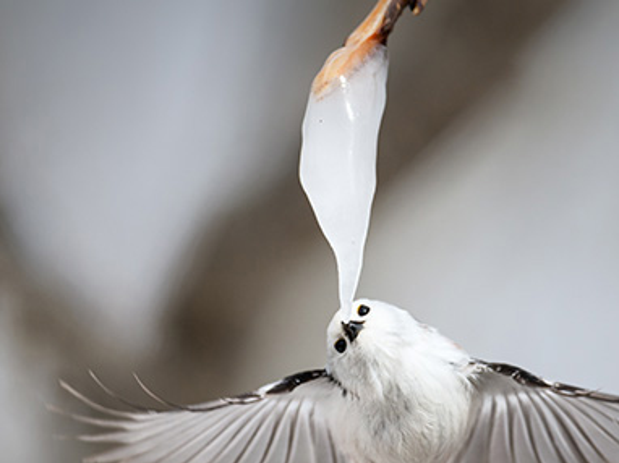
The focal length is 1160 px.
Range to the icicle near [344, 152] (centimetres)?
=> Approximately 23.4 cm.
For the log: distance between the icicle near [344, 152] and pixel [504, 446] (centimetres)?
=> Somewhere around 10.7 cm.
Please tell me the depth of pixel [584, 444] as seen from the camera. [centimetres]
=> I'd say 29.9 cm.
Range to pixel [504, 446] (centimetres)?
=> Maybe 31.0 cm.
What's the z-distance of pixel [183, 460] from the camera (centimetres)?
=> Looks like 30.0 cm.
